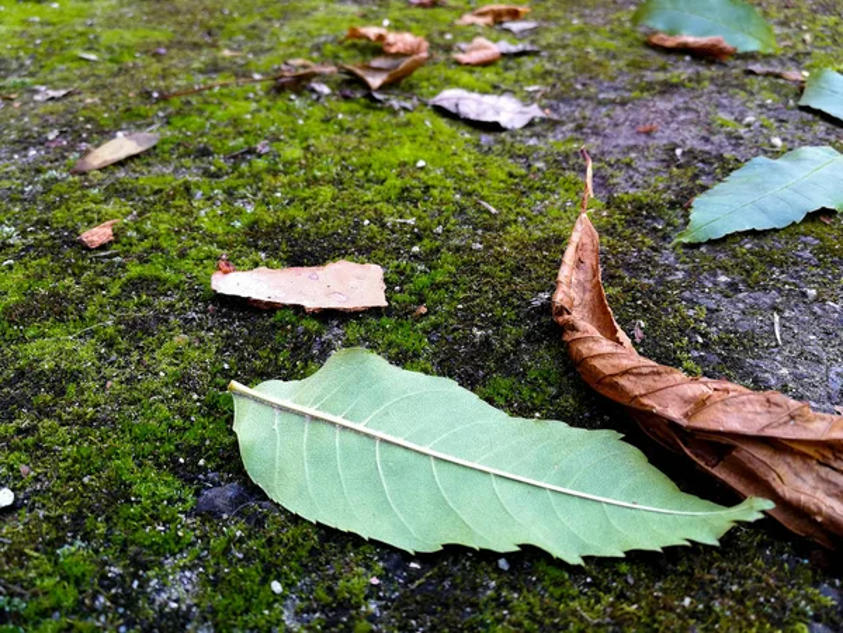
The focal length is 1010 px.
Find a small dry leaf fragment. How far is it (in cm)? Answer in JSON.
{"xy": [308, 286], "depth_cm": 24.5}
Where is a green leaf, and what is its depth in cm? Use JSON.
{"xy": [457, 467], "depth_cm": 19.8}
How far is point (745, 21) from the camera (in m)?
0.344
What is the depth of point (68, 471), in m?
0.204
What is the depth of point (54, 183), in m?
0.286
